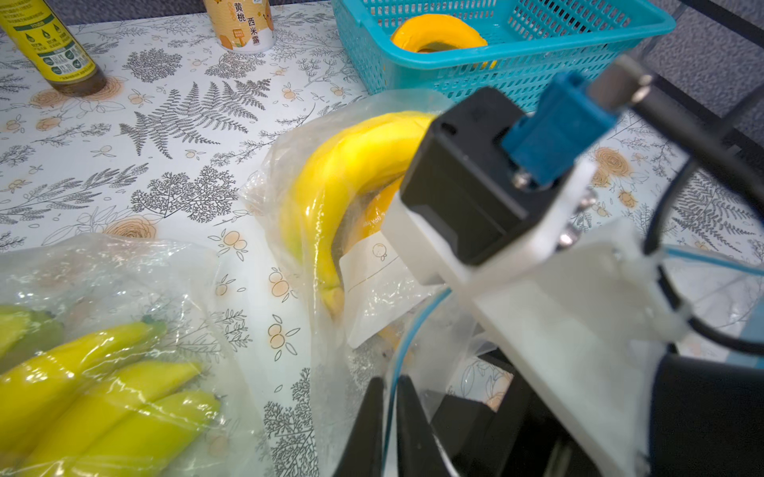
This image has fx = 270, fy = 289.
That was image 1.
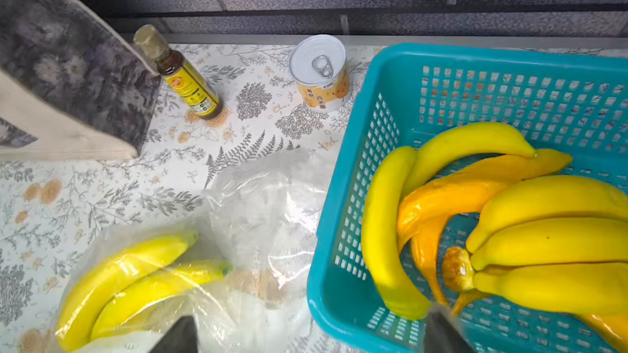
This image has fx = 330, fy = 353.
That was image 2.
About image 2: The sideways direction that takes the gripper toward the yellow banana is right.
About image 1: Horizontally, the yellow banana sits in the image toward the left.
